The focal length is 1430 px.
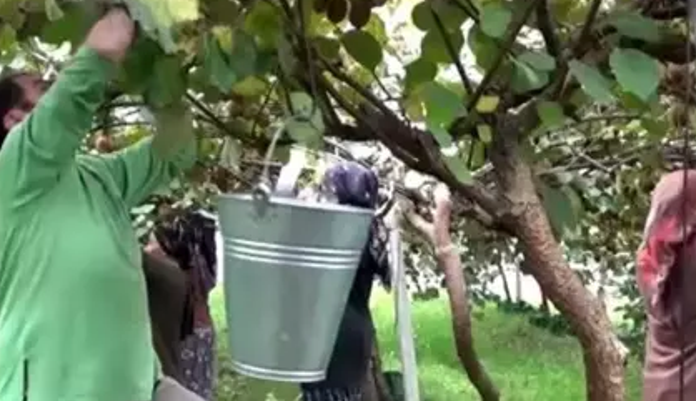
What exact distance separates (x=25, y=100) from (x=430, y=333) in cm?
957

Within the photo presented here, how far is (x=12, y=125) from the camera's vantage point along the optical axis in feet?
7.28

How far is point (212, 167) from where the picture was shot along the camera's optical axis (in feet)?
8.19

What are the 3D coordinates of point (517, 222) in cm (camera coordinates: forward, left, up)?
(213, -25, -3)

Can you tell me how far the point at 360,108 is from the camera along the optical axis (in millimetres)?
2078

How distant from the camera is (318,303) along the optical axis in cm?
205

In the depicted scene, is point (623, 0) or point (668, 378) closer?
point (623, 0)

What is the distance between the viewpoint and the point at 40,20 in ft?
5.76

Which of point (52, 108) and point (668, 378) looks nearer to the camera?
point (52, 108)

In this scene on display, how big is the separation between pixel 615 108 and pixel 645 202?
1.12 m

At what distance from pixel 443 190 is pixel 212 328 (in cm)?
93

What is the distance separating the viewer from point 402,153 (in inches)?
81.1

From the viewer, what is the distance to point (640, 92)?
5.13 ft

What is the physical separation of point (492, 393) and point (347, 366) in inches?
27.3

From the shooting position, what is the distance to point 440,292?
1300cm

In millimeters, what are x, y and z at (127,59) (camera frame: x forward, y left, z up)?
(1655, 257, 165)

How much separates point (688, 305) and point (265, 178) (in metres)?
1.20

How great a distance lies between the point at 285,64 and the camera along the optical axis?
5.86ft

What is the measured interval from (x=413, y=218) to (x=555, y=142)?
67 centimetres

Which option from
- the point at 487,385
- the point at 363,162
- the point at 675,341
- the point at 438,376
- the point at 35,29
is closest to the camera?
the point at 35,29

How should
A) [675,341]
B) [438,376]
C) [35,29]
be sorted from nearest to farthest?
[35,29] < [675,341] < [438,376]

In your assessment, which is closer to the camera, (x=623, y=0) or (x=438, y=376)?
(x=623, y=0)

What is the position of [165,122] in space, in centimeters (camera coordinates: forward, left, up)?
(170, 22, 9)
